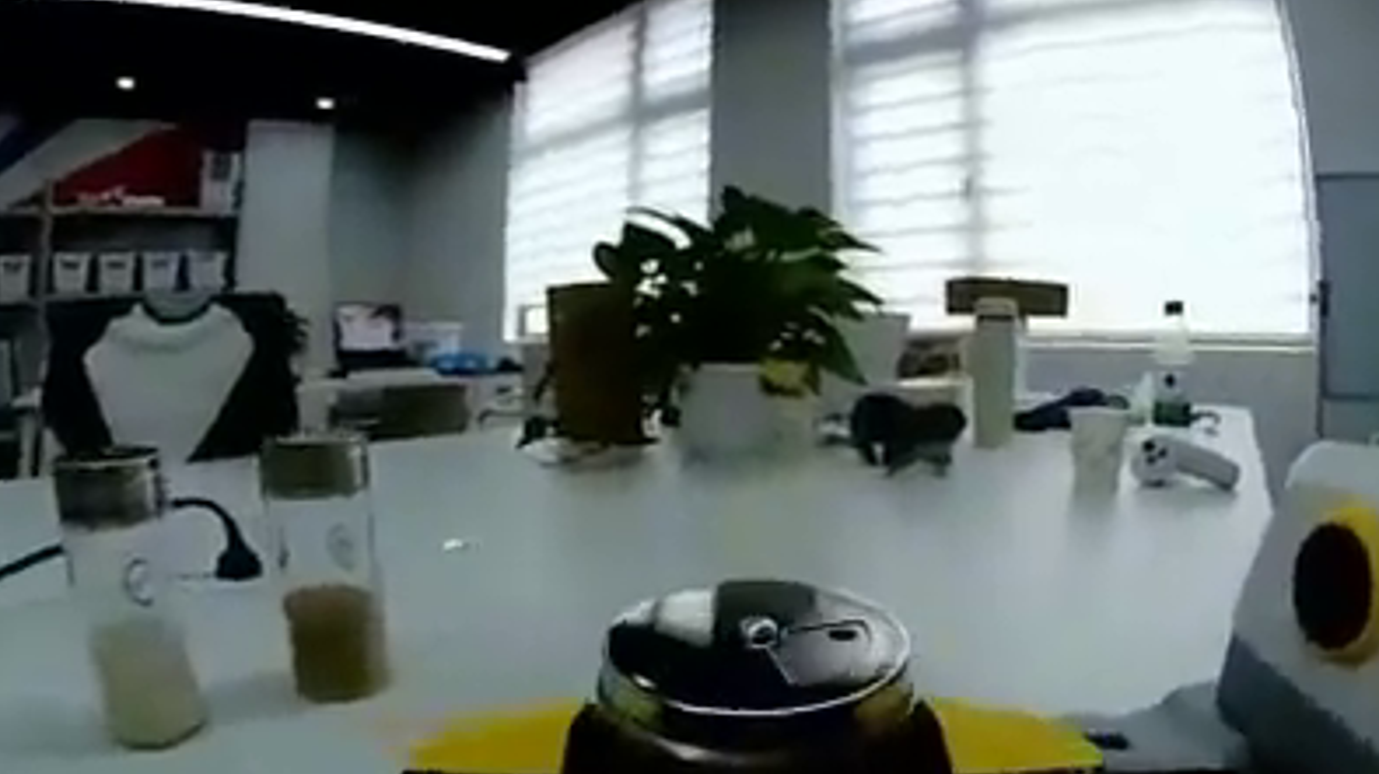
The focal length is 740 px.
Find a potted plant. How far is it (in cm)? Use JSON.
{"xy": [743, 299], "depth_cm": 94.8}
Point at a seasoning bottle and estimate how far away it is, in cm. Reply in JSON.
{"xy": [313, 478], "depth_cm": 27.4}
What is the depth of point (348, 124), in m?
4.59
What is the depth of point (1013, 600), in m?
0.43
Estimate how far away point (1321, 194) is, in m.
1.46
